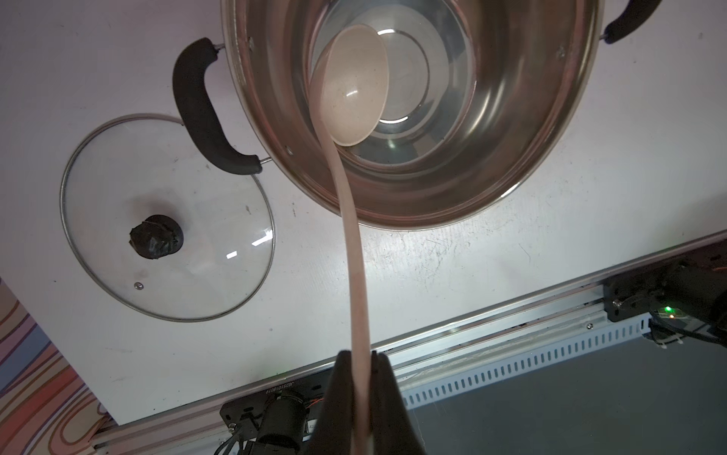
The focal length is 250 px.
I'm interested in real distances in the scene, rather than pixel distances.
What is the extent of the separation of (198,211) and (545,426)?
2.110 ft

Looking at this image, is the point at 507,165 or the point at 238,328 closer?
the point at 507,165

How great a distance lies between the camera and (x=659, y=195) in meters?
0.346

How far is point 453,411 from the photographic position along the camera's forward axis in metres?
0.425

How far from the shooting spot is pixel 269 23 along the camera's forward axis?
0.201 m

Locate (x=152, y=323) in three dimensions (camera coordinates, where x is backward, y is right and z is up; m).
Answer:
(-0.356, -0.298, -0.131)

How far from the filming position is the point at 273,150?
0.622ft

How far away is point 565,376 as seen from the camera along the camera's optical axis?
1.373 feet

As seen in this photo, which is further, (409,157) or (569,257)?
(569,257)

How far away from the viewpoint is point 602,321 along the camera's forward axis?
1.291ft

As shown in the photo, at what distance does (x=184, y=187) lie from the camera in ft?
1.008

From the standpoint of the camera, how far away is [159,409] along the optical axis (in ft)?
1.315

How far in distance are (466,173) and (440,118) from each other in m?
0.084

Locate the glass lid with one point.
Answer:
(203, 185)

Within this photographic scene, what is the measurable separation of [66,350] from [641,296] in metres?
0.829

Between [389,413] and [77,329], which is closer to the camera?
[389,413]

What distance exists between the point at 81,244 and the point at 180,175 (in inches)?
6.26

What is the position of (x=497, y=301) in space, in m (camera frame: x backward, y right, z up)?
(-0.379, 0.198, -0.108)
